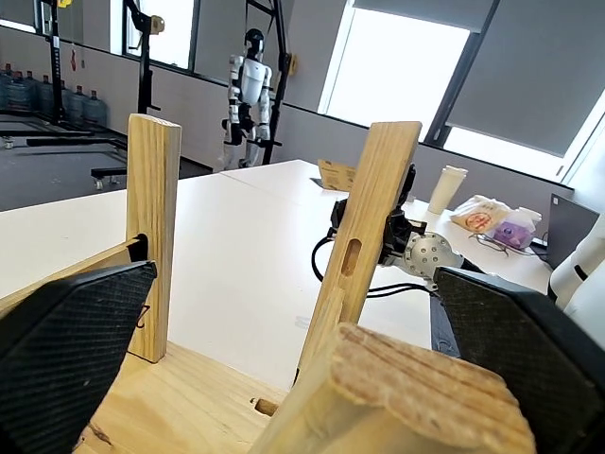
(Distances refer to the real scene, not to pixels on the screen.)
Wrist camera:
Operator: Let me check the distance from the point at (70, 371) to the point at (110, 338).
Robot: Best guess: 1.4 cm.
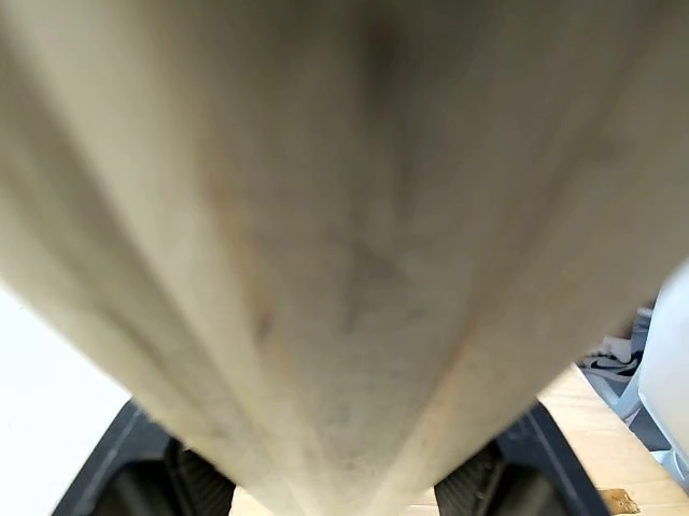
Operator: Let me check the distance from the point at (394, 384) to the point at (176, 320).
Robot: Best guess: 4.7 cm.
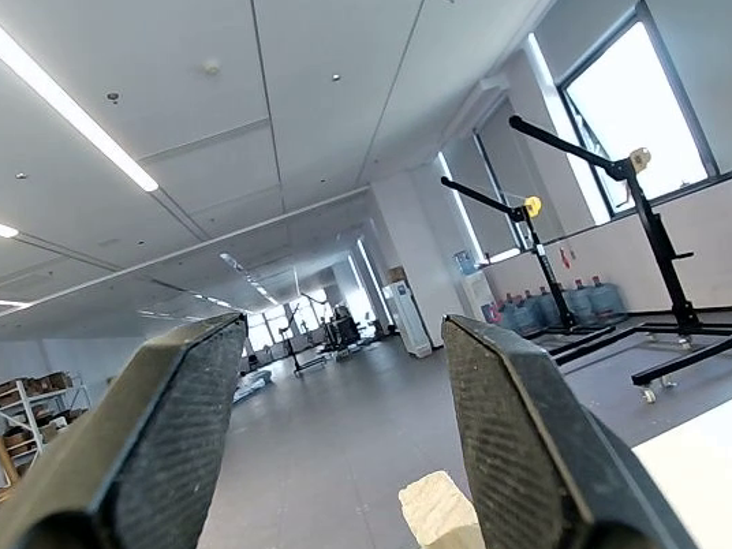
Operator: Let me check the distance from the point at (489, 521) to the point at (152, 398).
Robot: Best guess: 6.3 cm.
